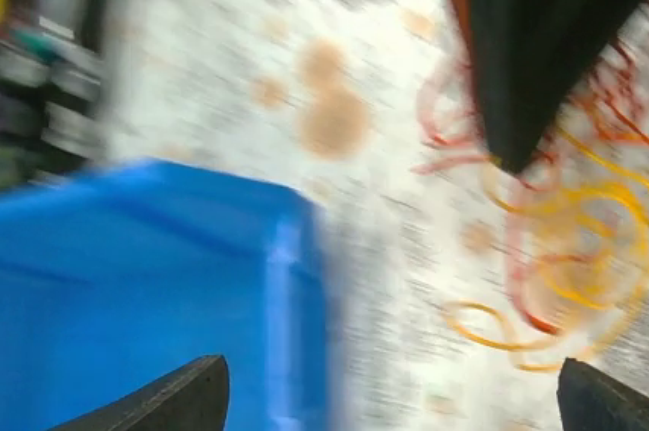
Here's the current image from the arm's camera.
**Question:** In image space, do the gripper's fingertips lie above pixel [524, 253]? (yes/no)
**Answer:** No.

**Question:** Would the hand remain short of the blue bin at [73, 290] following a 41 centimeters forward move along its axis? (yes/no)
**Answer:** No

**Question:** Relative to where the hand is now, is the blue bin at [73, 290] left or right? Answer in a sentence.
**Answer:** Compared with the jaws, the blue bin at [73, 290] is off to the left.

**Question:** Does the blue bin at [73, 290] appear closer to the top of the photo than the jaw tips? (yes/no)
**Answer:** Yes.

